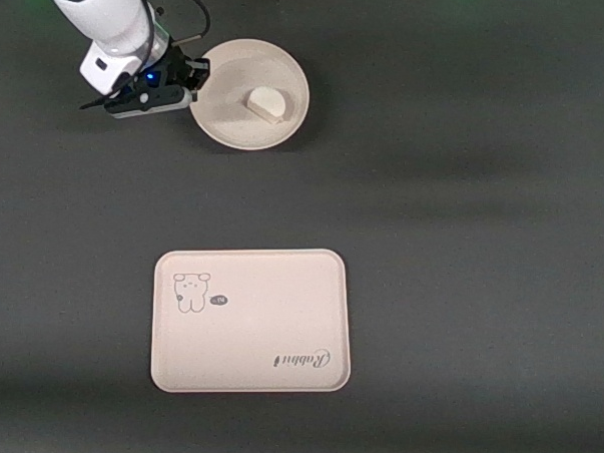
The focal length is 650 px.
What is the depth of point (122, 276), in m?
1.066
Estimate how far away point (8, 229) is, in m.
1.097
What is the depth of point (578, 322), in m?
1.002
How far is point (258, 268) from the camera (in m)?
1.052
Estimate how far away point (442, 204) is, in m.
1.077
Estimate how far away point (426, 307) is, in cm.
102.3
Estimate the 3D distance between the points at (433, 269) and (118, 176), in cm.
54.3
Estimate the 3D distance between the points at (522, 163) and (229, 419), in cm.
63.3
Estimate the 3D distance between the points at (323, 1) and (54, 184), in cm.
59.3
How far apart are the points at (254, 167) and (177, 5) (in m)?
0.357
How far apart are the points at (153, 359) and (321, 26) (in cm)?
65.8
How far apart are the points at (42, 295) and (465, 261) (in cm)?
68.2
